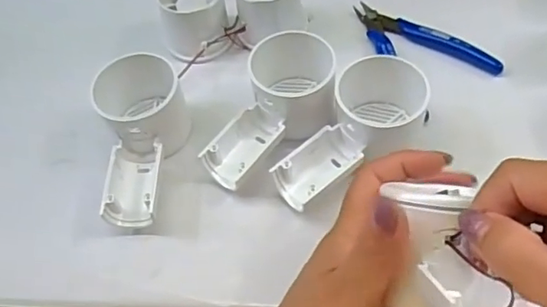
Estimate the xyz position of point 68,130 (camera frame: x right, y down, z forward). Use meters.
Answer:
(-0.158, -0.018, 0.435)

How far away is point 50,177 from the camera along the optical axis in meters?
0.415

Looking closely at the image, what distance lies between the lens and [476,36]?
17.56 inches

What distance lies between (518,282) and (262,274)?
0.178 metres

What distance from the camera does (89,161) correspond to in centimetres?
41.9

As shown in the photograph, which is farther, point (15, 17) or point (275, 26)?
point (15, 17)

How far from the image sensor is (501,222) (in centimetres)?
22.9

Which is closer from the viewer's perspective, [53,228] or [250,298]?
[250,298]

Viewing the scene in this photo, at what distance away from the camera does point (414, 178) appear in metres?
0.305

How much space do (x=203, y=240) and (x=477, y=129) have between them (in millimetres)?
207

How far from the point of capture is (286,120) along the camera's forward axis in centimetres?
38.4

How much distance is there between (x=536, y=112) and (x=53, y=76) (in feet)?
1.236

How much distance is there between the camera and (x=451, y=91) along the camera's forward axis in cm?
41.9

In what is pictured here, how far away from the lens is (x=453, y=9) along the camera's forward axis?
18.27 inches

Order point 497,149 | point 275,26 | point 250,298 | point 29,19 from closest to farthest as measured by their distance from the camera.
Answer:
point 250,298, point 497,149, point 275,26, point 29,19

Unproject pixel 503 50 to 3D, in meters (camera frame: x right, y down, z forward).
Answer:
(0.178, -0.080, 0.436)

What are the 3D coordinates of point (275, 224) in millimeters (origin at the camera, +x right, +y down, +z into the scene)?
(1, 47, 374)

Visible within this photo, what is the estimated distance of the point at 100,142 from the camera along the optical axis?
429 millimetres

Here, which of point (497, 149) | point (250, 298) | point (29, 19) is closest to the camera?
point (250, 298)

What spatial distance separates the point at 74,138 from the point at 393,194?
10.35 inches

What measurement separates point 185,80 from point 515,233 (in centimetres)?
28.7

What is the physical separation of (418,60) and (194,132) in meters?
0.179

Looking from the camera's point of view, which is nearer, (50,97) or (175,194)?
(175,194)
